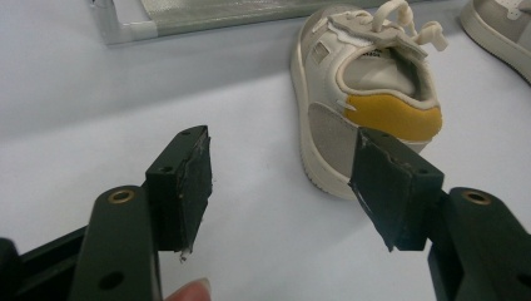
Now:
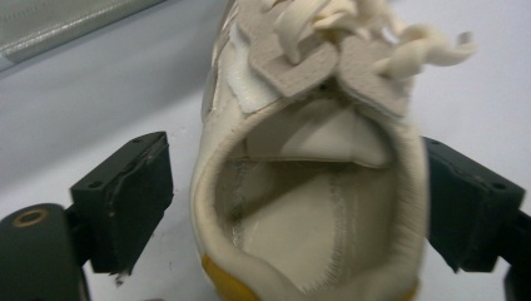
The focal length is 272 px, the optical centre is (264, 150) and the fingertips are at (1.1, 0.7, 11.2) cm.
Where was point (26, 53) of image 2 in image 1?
[169, 31]
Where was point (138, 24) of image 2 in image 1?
[237, 32]
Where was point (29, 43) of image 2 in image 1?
[174, 25]
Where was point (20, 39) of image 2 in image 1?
[170, 21]
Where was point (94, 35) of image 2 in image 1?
[210, 32]
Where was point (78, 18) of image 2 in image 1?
[205, 18]
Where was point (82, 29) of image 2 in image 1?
[204, 26]
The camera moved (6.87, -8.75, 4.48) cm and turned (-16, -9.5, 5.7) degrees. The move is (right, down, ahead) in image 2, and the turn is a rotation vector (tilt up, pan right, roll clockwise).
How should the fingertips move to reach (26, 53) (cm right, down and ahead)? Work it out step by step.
Same point in image 1: (169, 31)
Lens distortion: small
Without the rotation = (169, 31) rotated by (16, 9.5, -5.7) degrees = (189, -55)
Disparity in x = 189 - 26 = 163 px
Pixels from centre = 189 - 264 = -75 px
Depth = (focal length * move right - pixels from centre * move ahead) / disparity = (272 * 6.87 - (-75) * 4.48) / 163 = (1868.64 - (-336)) / 163 = 2204.64 / 163 = 13.5 cm
Right of the camera = (x - centre x) * depth / focal length = (26 - 264) * 13.5 / 272 = -11.8 cm
Down from the camera = (y - centre y) * depth / focal length = (53 - 150) * 13.5 / 272 = -4.8 cm
Offset = (right, down, depth) - fingertips = (-11.8, -4.8, 13.5) - (1.1, 0.7, 11.2) = (-12.9, -5.5, 2.3) cm
Between the fingers? no
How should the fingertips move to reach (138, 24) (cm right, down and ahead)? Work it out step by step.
Same point in image 1: (237, 32)
Lens distortion: small
Without the rotation = (237, 32) rotated by (16, 9.5, -5.7) degrees = (264, -71)
Disparity in x = 264 - 138 = 126 px
Pixels from centre = 264 - 264 = 0 px
Depth = (focal length * move right - pixels from centre * move ahead) / disparity = (272 * 6.87 - 0 * 4.48) / 126 = (1868.64 - 0) / 126 = 1868.64 / 126 = 14.8 cm
Right of the camera = (x - centre x) * depth / focal length = (138 - 264) * 14.8 / 272 = -6.9 cm
Down from the camera = (y - centre y) * depth / focal length = (24 - 150) * 14.8 / 272 = -6.9 cm
Offset = (right, down, depth) - fingertips = (-6.9, -6.9, 14.8) - (1.1, 0.7, 11.2) = (-8.0, -7.6, 3.6) cm
Between the fingers? no
